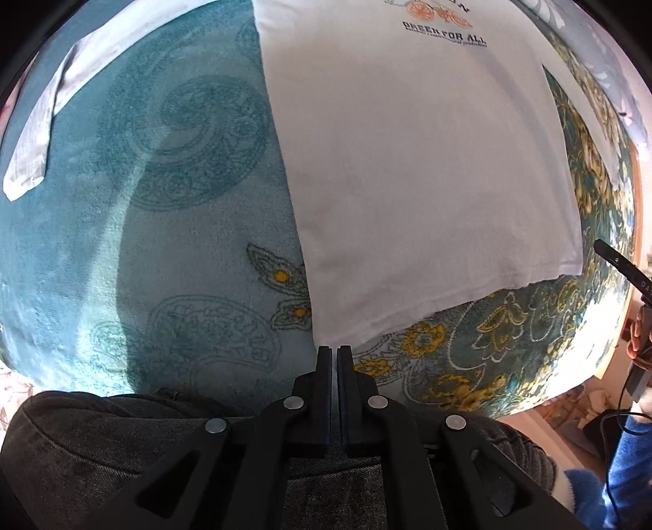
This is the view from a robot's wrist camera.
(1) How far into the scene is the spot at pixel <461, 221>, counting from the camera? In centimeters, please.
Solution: 14.1
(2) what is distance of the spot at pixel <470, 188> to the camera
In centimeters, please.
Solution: 13.4
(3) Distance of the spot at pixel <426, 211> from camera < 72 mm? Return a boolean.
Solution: false
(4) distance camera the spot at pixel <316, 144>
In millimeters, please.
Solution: 119
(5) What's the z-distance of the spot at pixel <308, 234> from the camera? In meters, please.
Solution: 0.138
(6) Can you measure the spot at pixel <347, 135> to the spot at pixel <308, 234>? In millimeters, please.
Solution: 60
